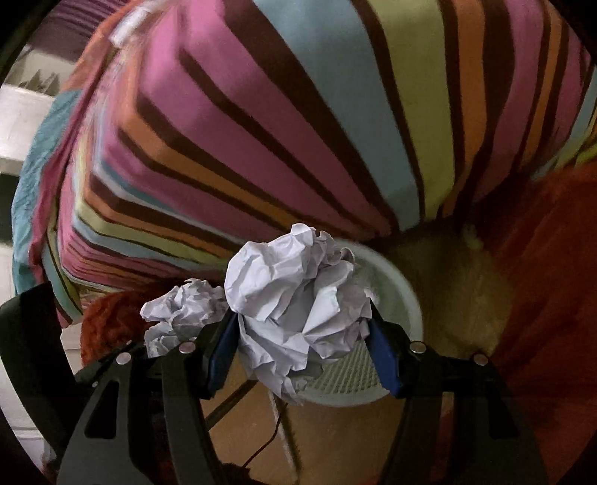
closer to camera: the spot at pixel <131, 238> or the spot at pixel <465, 316>?
A. the spot at pixel <131, 238> B. the spot at pixel <465, 316>
A
closer to camera: the spot at pixel <444, 303> or the spot at pixel <112, 220>?
A. the spot at pixel <444, 303> B. the spot at pixel <112, 220>
B
closer to camera: the spot at pixel <284, 299> or the spot at pixel <412, 237>?
A. the spot at pixel <412, 237> B. the spot at pixel <284, 299>
B
